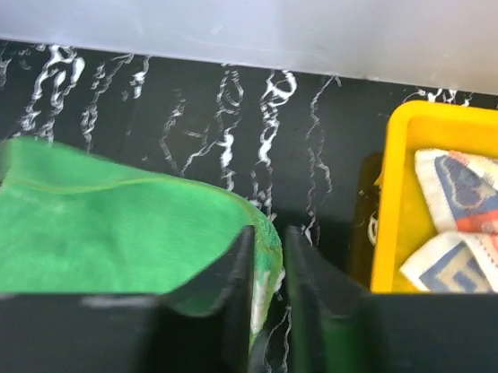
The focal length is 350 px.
Question: Is the gripper more to the left than the green towel located at (78, 221) is? (Y/N)
Answer: N.

Question: Given the gripper's current pointing direction, how far ahead of the fingertips is the yellow bin located at (419, 125), in cm? Leave out the unit.
Answer: 11.4

Question: right of the claw: the yellow bin located at (419, 125)? (Y/N)
Answer: Y.

